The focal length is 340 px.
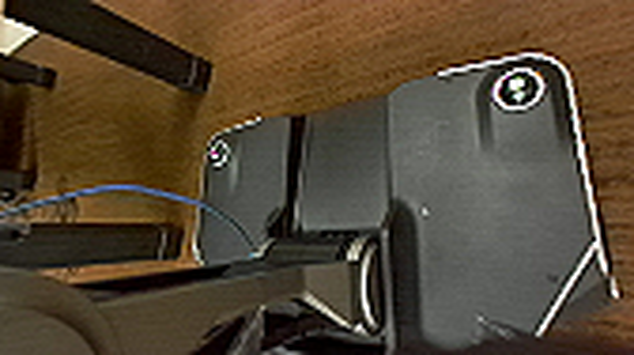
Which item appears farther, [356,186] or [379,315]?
[356,186]

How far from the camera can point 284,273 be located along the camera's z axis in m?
0.322

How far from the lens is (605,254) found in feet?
1.224

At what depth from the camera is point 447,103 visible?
1.578 ft

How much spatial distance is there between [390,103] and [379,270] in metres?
0.254

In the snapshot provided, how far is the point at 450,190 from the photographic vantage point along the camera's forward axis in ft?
1.495

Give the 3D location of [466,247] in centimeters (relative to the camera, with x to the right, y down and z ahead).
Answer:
(18.9, 8.9, 43.3)

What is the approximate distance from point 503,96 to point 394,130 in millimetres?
149

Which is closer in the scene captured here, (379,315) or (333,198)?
(379,315)

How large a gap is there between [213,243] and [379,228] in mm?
343

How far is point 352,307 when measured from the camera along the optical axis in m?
0.394

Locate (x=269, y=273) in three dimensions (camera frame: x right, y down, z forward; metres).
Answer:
(-0.041, 0.085, 0.302)

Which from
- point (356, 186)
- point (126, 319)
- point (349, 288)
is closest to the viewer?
point (126, 319)

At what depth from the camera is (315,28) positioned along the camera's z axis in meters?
0.790

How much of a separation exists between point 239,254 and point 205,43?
0.666 m

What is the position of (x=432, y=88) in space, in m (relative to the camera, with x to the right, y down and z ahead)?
(0.168, -0.130, 0.497)

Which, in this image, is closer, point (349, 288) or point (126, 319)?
point (126, 319)

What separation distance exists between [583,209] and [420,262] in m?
0.190

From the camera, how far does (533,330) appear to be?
37.6 centimetres

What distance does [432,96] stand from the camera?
0.495 m

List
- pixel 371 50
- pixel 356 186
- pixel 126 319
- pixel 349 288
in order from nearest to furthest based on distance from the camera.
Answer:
pixel 126 319
pixel 349 288
pixel 356 186
pixel 371 50

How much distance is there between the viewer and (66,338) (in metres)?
0.159

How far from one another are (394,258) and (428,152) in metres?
0.155
